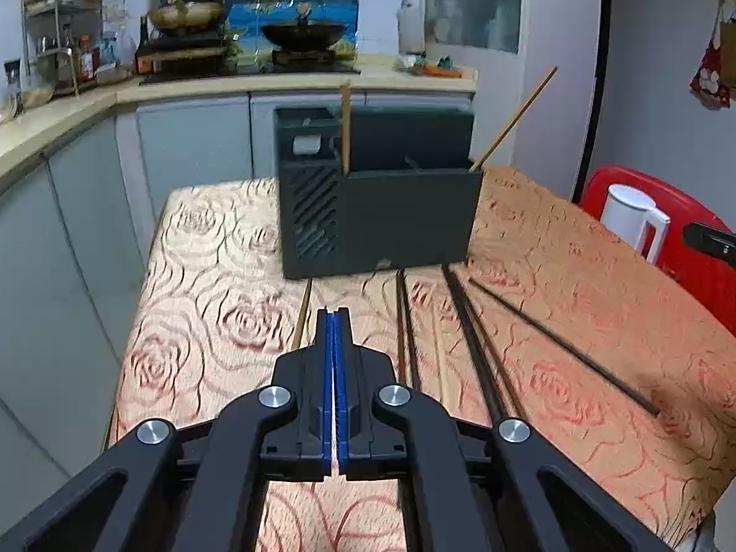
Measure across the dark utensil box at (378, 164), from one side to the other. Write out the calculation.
Real size ≈ 16.6 cm
Edges: (376, 108), (384, 269)
Size in pixels = √((384 − 376)² + (269 − 108)²) = 161 px
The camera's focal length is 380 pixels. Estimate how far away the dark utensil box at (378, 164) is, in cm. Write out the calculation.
Depth = focal length × real size ÷ size in pixels = 380 × 16.6 ÷ 161 = 39.2 cm
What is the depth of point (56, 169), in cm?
70.3
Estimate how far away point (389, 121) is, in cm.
36.8
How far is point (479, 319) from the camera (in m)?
0.34
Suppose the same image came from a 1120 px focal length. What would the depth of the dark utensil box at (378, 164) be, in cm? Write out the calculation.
Depth = focal length × real size ÷ size in pixels = 1120 × 16.6 ÷ 161 = 115.5 cm
